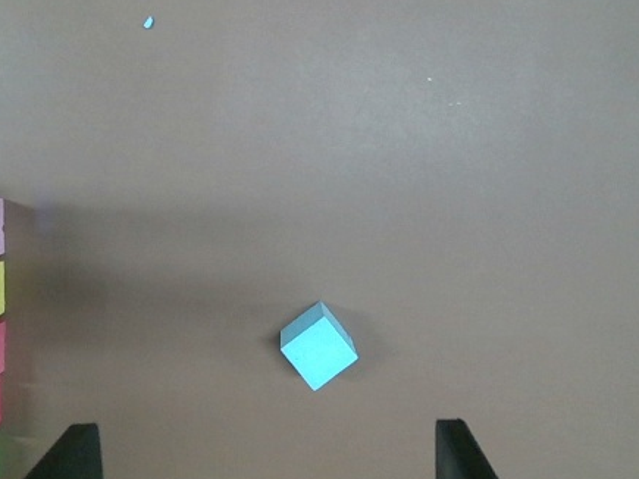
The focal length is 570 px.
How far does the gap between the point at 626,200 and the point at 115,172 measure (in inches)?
22.48

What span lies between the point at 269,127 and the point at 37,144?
25.3 centimetres

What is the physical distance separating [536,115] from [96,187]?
49.0 centimetres

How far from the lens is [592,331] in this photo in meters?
0.67

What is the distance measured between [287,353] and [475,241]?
24.4cm

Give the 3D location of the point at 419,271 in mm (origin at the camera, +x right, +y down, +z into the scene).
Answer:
(113, 35, 646)

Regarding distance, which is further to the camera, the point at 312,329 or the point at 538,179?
the point at 538,179

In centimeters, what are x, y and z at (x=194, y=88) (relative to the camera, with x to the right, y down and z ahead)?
(-13.4, -16.2, 60.3)

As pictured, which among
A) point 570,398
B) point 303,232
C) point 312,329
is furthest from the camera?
point 570,398

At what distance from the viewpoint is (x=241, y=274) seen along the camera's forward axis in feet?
2.09

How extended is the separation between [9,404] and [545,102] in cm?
69.6

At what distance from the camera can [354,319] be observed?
652 millimetres

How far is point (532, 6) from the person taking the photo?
1.986 feet

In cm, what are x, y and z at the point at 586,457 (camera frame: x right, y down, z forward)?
(32.0, 26.1, 69.1)

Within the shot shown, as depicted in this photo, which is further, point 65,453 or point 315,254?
point 315,254

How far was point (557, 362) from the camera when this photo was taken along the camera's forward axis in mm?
671

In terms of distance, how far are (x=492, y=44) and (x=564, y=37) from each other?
79mm

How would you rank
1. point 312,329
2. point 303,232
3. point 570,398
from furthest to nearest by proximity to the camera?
1. point 570,398
2. point 303,232
3. point 312,329

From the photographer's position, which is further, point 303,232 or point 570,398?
point 570,398

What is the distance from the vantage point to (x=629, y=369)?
2.219 feet

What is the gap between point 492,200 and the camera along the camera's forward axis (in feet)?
2.09

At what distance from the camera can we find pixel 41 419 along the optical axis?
25.79 inches

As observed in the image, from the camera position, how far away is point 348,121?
2.022ft
